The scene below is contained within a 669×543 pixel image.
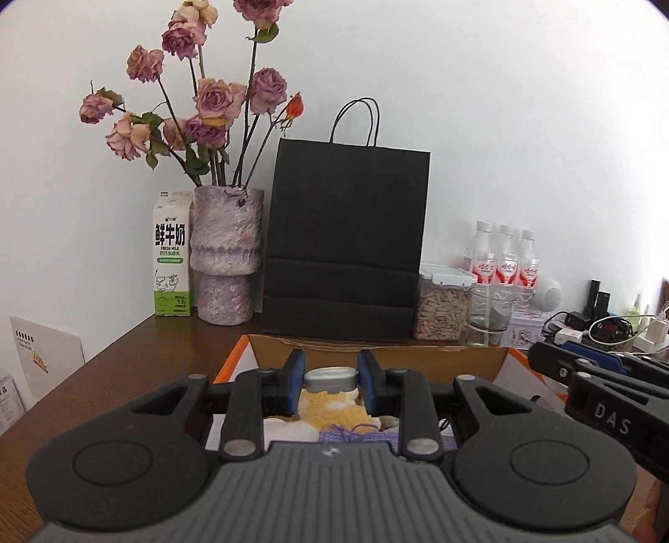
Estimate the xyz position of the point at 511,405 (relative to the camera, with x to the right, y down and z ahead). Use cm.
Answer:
(5.1, 3.6, 7.3)

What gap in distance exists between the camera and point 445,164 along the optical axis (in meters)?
0.59

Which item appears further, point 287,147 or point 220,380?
point 287,147

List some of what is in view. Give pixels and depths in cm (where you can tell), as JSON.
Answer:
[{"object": "open cardboard box", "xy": [376, 359]}, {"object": "small grey tin", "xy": [331, 378], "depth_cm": 12.1}]

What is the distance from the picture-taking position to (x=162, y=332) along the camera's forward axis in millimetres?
472

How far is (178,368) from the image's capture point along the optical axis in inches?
14.69

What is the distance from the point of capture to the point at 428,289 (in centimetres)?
52.5

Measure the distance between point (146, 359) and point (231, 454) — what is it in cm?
41.1

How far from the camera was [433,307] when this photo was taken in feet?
1.74

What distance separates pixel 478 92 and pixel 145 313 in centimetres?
92.3

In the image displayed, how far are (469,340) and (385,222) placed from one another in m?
0.26

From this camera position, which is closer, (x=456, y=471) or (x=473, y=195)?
(x=456, y=471)

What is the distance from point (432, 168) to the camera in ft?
1.93

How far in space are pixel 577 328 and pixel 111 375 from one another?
3.079ft

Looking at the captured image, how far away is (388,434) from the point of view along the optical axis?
206 millimetres

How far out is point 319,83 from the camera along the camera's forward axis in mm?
548

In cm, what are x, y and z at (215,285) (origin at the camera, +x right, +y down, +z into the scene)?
(-20.4, 0.9, 52.1)

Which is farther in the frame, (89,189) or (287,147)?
(89,189)
